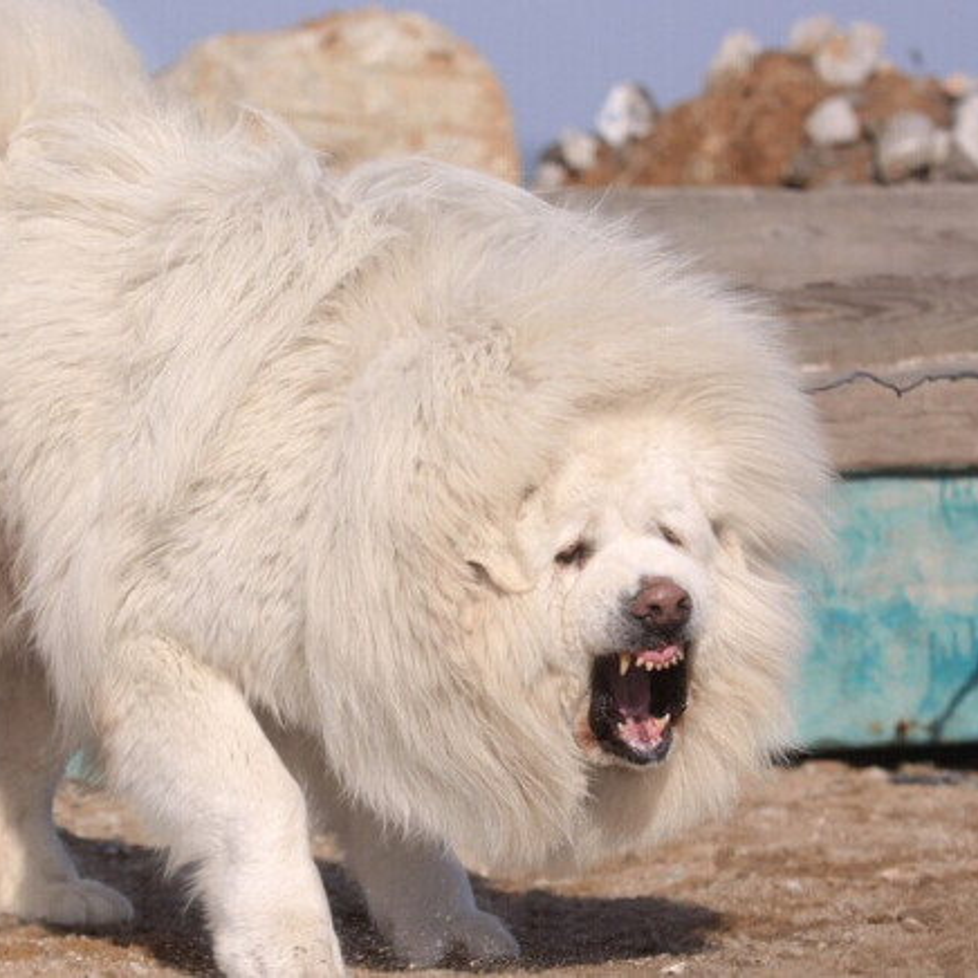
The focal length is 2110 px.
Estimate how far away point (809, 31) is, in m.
14.828
